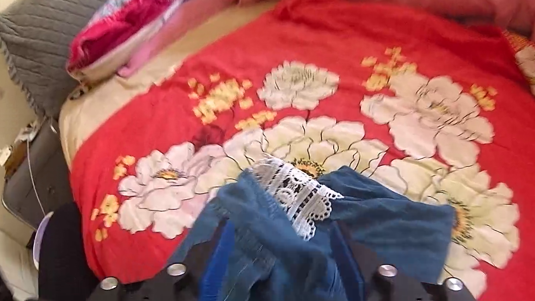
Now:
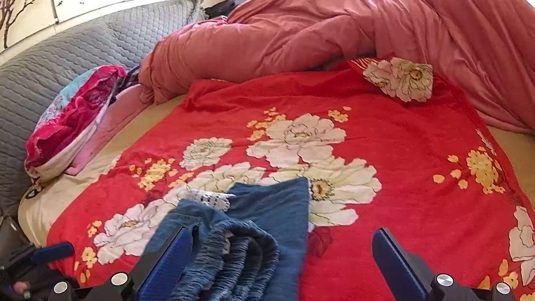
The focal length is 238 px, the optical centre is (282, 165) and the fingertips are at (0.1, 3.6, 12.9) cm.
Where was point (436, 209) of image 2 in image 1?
out of view
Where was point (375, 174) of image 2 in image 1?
[517, 221]
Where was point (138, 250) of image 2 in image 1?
[172, 228]
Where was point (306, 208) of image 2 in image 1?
[442, 266]
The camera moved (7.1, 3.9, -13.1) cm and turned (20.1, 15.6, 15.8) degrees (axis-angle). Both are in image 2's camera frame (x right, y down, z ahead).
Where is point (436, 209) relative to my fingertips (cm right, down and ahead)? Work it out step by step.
Same point in image 1: out of view, so can't triangulate
Estimated depth ~ 23.5 cm
Right of the camera ~ 18.3 cm
Down from the camera ~ 5.2 cm
From the fingertips = (right, down, depth) - fingertips = (18.3, 5.2, 23.5) - (0.1, 3.6, 12.9) = (18.2, 1.6, 10.6) cm
If I closed now, would that point be between the fingertips? no
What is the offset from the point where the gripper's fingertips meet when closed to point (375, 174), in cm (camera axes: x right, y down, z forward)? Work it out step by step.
Same point in image 1: (517, 221)
Lens distortion: too large to triangulate
Estimated depth ~ 31.0 cm
Right of the camera ~ 12.9 cm
Down from the camera ~ 1.2 cm
From the fingertips = (right, down, depth) - fingertips = (12.9, 1.2, 31.0) - (0.1, 3.6, 12.9) = (12.8, -2.4, 18.1) cm
If I closed now, would that point be between the fingertips? no
